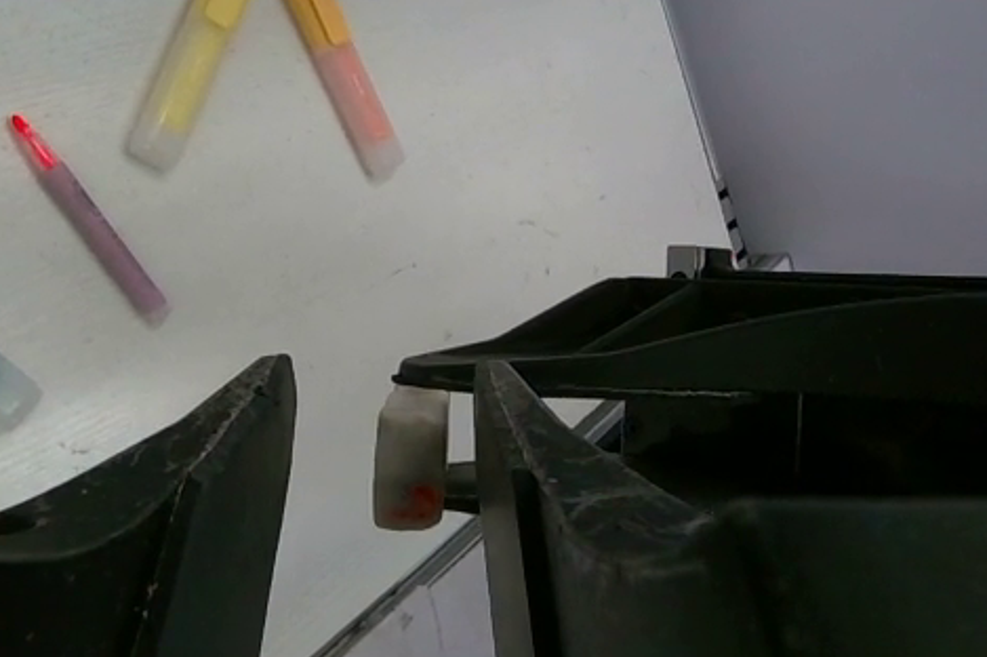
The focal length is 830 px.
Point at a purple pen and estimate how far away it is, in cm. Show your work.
Pixel: (55, 175)
Opposite edges: (10, 117), (162, 319)
Size in the image = sqrt((162 - 10)^2 + (319 - 117)^2) = 253 px
Physical size ≈ 10.8 cm
Depth = focal length * physical size / size in the image = 830 * 10.8 / 253 = 35.4 cm
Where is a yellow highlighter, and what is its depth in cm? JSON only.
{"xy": [219, 3], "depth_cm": 39.5}
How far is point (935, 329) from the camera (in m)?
0.151
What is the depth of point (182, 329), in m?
0.389
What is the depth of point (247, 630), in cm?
10.9
